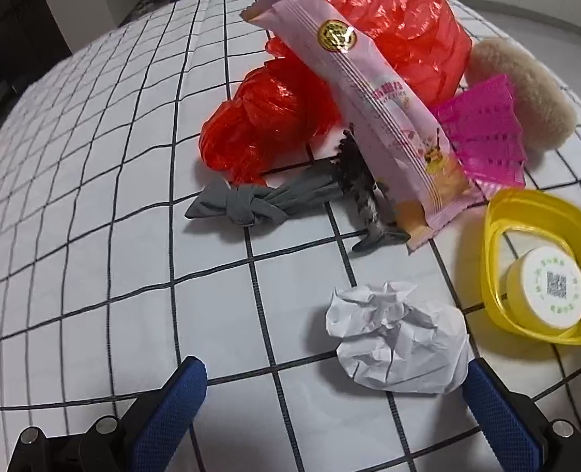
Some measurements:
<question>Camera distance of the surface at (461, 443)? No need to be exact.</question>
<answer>3 in</answer>
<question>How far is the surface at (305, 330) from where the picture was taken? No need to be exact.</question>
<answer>4 in</answer>
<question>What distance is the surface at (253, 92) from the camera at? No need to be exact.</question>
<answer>5 in</answer>
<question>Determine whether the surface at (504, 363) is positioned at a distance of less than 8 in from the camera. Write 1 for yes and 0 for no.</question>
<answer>1</answer>
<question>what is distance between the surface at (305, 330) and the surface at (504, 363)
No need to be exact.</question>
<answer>3 in</answer>
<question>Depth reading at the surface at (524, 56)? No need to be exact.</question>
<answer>4 in</answer>
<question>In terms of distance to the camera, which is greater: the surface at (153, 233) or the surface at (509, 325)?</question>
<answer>the surface at (153, 233)</answer>
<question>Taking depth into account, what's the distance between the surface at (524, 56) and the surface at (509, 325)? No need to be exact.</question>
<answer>5 in</answer>
